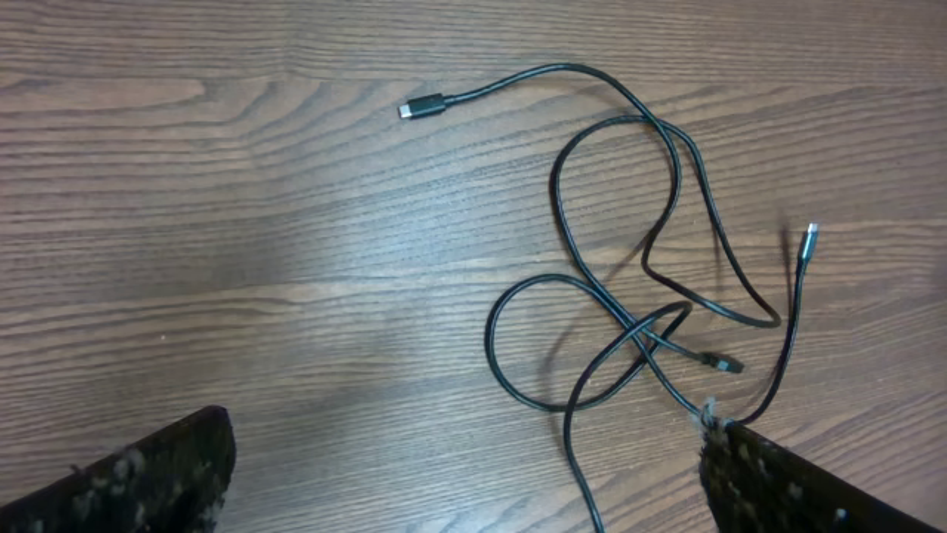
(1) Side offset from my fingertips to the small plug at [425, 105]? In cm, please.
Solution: 3.2 cm to the left, more or less.
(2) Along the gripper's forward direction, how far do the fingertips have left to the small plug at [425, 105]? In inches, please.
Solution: 9.9 in ahead.
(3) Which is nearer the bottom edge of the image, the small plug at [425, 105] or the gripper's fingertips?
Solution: The gripper's fingertips are closer to the bottom edge than the small plug at [425, 105].
